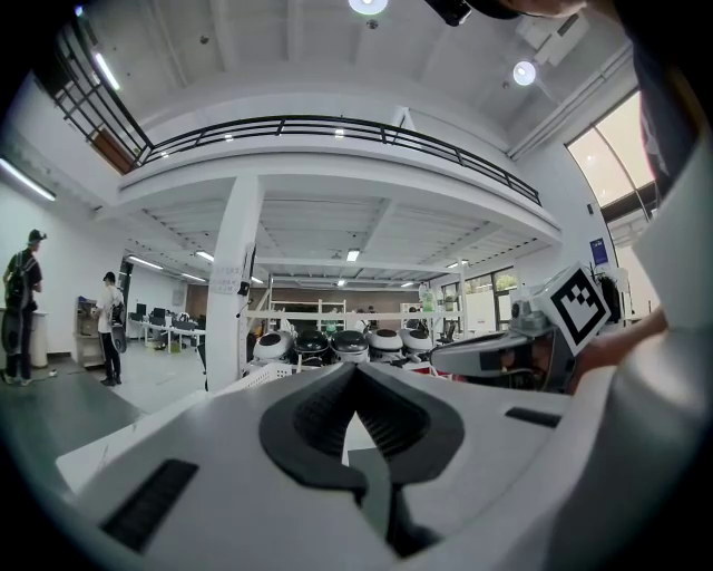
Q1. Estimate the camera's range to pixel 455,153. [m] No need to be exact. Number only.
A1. 2.07

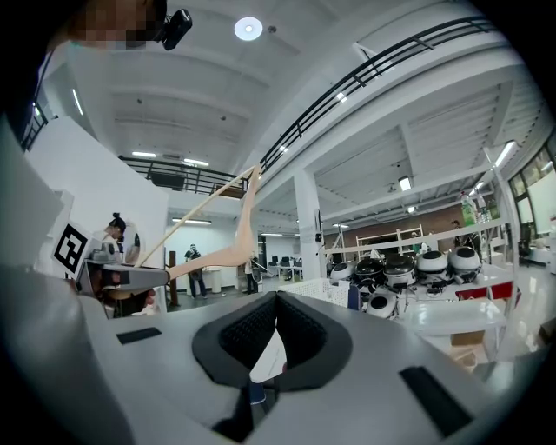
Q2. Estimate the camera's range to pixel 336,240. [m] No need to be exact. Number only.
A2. 1.88

